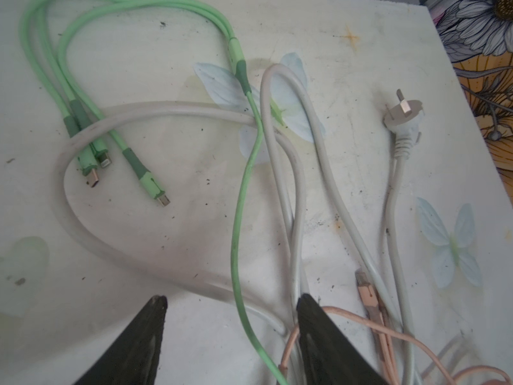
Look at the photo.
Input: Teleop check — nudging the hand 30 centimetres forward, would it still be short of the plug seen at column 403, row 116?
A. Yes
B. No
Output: B. No
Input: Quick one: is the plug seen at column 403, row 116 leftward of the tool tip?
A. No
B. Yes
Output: A. No
